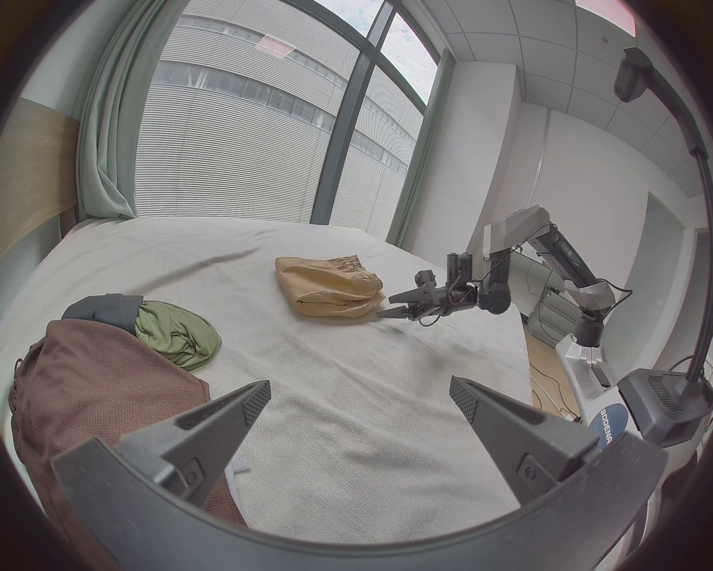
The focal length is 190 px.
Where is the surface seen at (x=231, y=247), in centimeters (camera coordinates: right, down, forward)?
(-41.6, -12.8, 56.3)

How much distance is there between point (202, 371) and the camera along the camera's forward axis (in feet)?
0.649

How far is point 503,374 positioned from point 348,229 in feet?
4.806

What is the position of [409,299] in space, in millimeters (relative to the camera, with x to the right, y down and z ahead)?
(110, 27, 394)

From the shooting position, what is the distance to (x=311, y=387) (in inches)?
9.44

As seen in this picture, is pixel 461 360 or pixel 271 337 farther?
pixel 461 360

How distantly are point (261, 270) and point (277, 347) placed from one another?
28.0 cm

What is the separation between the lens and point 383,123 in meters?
1.448

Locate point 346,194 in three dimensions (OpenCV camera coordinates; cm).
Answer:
(-8.7, -80.6, 159.4)

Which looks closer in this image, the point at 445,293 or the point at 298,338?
the point at 298,338

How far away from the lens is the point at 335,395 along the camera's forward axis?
23.9 centimetres

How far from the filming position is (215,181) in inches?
33.86

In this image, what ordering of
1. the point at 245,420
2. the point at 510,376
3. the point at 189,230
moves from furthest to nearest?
1. the point at 189,230
2. the point at 510,376
3. the point at 245,420

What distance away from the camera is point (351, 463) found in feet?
0.528

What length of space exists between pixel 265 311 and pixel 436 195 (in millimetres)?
2164

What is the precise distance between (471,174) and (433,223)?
678mm

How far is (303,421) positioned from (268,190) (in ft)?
4.416

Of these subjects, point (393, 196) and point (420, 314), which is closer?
point (420, 314)

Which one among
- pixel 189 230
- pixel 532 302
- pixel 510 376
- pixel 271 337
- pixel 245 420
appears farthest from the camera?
pixel 532 302

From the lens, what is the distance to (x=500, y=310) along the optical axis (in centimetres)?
33.9

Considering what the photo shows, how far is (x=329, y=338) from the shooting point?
0.340 metres

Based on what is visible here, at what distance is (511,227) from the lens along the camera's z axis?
0.307m

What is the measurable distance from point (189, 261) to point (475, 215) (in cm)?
224.8
